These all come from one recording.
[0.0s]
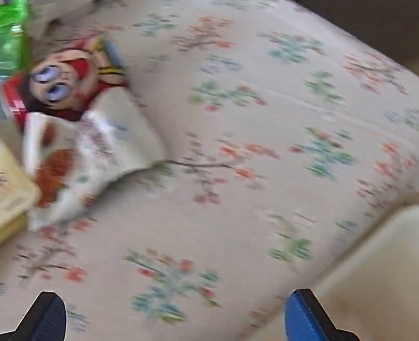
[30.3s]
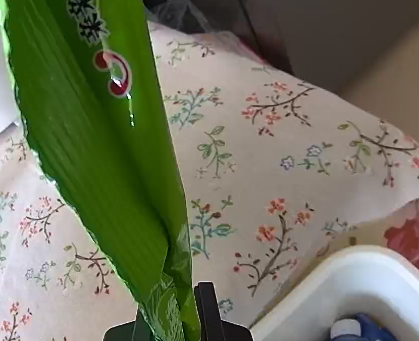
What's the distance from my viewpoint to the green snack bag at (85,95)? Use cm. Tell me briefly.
Looks like 5.8cm.
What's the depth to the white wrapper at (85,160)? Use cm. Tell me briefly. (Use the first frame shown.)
The depth is 21.7cm.
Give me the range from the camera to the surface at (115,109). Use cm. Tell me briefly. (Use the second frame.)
The surface at (115,109) sits about 6.1cm away.
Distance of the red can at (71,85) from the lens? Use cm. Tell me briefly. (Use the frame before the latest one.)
It's about 22.6cm away.
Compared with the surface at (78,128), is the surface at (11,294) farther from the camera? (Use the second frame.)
yes
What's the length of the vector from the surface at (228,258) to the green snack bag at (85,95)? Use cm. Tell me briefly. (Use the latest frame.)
The distance is about 17.2cm.
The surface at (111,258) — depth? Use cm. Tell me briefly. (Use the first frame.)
19.7cm, roughly.
